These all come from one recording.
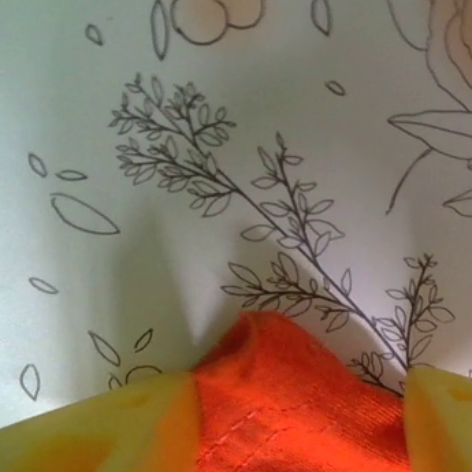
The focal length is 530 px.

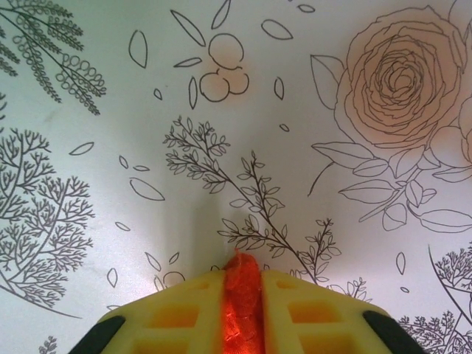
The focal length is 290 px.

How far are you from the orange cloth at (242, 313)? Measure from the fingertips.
The distance separating the orange cloth at (242, 313) from the fingertips is 1.1 cm.

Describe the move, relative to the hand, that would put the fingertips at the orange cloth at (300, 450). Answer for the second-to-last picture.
For the tool tip to get to the orange cloth at (300, 450), move it 0.0 cm to the left, 1.1 cm down and 0.3 cm back.

